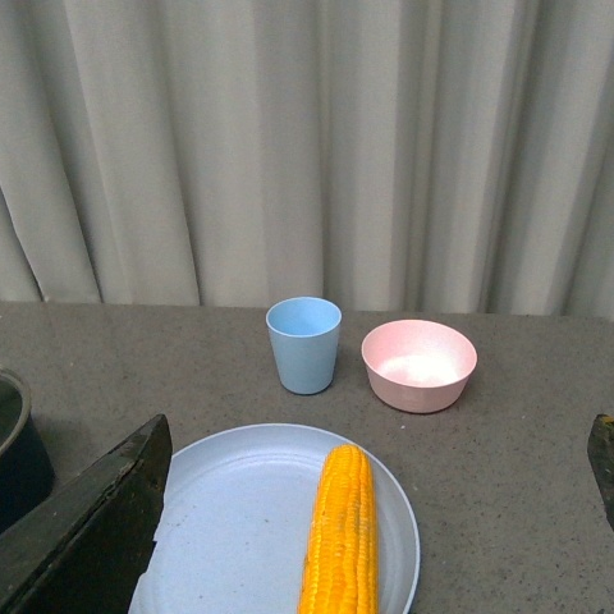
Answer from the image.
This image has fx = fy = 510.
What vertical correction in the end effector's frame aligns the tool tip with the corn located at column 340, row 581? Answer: 0.231 meters down
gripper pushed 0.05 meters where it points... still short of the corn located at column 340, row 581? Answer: Yes
